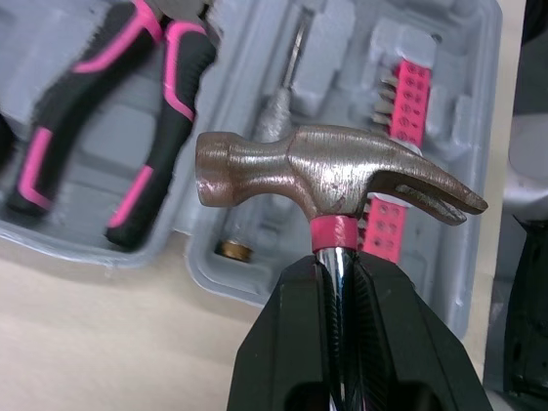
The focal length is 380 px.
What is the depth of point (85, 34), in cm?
16.6
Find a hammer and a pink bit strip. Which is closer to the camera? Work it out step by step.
Hammer: pixel (325, 166), depth ≈ 9.5 cm
Pink bit strip: pixel (122, 214), depth ≈ 14.7 cm
Compare the depths: 9.5 < 14.7
Answer: hammer
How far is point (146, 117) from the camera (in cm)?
16.5
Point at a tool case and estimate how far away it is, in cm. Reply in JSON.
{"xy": [358, 39], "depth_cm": 19.7}
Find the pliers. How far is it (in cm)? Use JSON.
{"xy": [135, 26], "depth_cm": 16.2}
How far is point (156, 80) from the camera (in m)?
0.169
